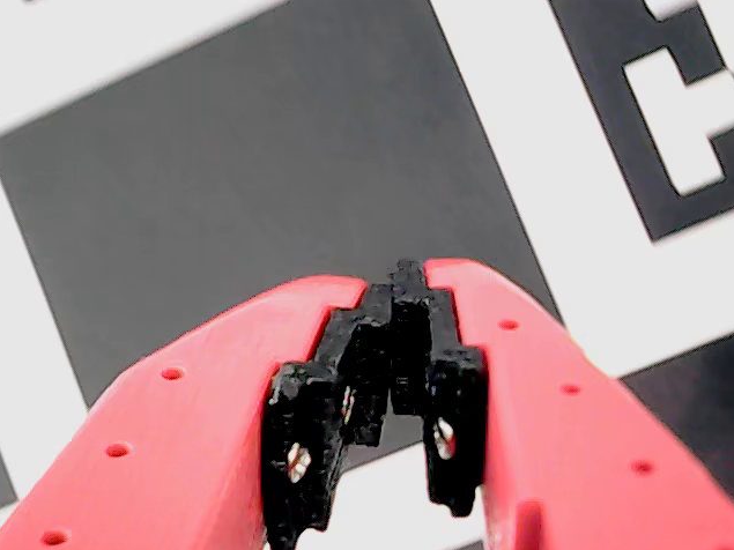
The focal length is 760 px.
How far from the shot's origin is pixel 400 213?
0.099 meters

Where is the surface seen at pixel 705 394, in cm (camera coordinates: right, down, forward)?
(4.0, 1.4, 8.6)

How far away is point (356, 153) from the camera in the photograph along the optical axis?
0.102m

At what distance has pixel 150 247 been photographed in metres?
0.110

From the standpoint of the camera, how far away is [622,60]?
0.092m

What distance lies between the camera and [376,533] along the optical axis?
97 millimetres

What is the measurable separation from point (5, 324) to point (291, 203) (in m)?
0.052

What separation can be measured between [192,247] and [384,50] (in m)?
0.038

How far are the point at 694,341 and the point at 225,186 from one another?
2.57 inches

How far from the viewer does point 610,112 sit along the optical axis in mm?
93

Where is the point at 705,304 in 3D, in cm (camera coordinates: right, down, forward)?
(4.0, 0.4, 8.7)

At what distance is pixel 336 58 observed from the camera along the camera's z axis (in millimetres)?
103

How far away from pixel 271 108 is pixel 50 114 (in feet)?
0.124

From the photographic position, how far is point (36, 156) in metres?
0.117

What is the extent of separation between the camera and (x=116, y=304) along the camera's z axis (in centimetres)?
11.1

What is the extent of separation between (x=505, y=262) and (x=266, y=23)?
48mm

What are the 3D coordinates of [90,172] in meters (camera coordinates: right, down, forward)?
(-0.042, -0.015, 0.114)

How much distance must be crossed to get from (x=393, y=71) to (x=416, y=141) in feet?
0.034
